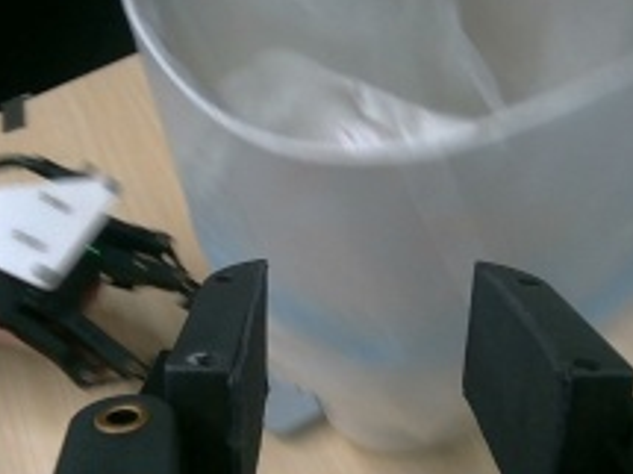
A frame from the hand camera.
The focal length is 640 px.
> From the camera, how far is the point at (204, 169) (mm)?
197 mm
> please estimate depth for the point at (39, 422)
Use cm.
38.6 cm
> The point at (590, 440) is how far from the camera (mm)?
72 mm
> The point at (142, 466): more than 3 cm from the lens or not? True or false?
true
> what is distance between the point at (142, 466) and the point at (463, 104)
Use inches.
11.4 in
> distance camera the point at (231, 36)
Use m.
0.276 m
